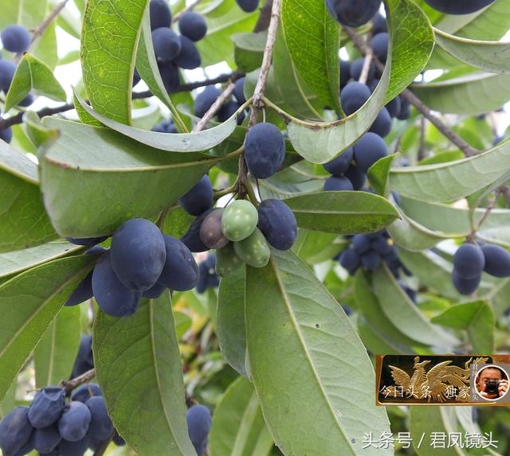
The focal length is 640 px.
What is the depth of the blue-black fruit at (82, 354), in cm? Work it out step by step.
Edge pixels: (86, 334), (73, 378)
True size ≈ 2.4 cm
Size in pixels = √((86 - 73)² + (378 - 334)²) = 46 px
Distance from the camera = focal length × true size / size in pixels = 640 × 2.4 / 46 = 33.4 cm
